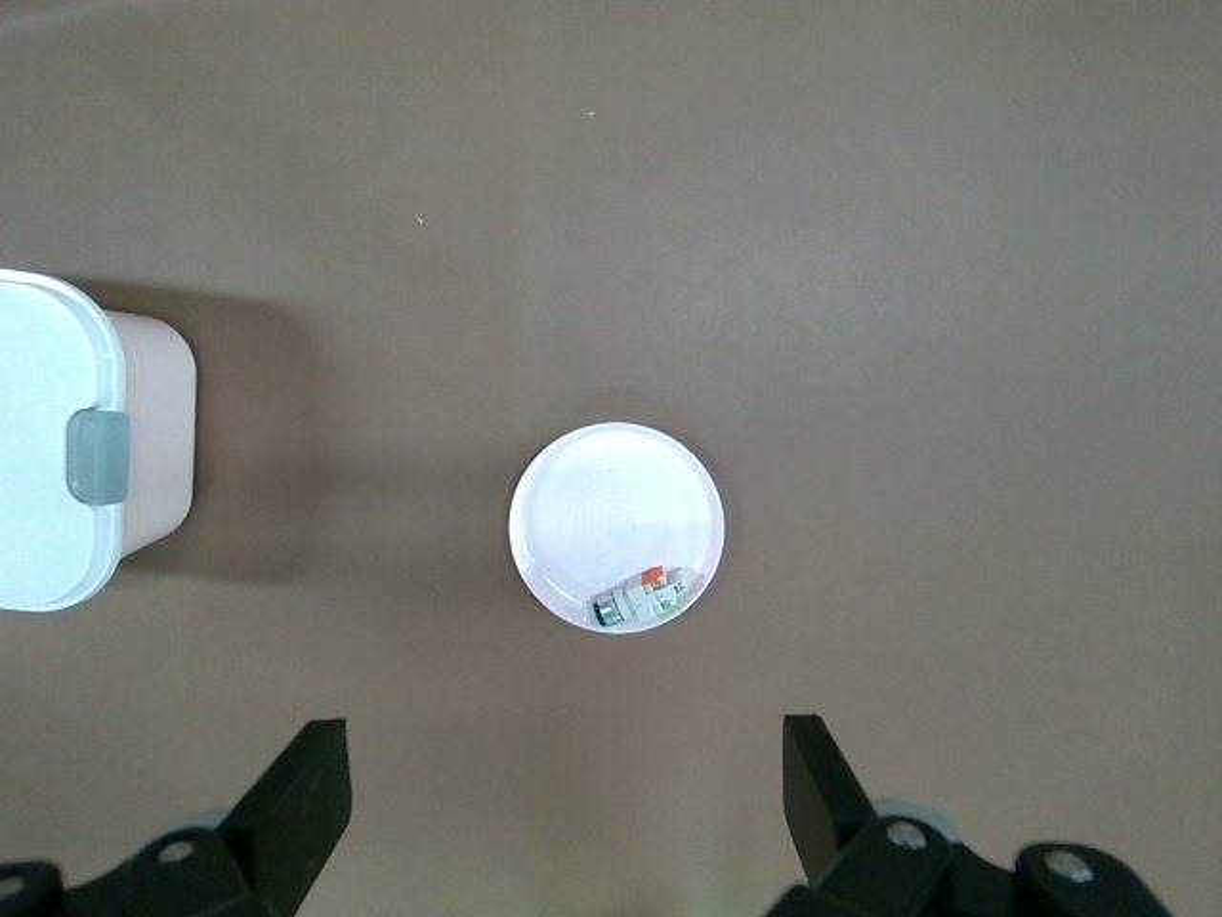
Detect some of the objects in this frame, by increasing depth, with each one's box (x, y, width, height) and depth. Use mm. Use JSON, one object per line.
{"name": "white plastic container", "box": [0, 269, 197, 342], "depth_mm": 500}
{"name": "small white bottle", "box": [592, 565, 99, 62], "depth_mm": 629}
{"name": "white round plate", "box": [510, 422, 214, 212], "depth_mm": 641}

